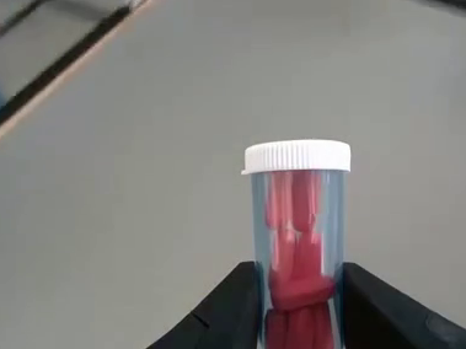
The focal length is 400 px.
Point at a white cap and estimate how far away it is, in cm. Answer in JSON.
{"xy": [298, 156], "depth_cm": 8.9}
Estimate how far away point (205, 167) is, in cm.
31.1
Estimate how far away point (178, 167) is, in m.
0.313
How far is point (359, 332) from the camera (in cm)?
8.9
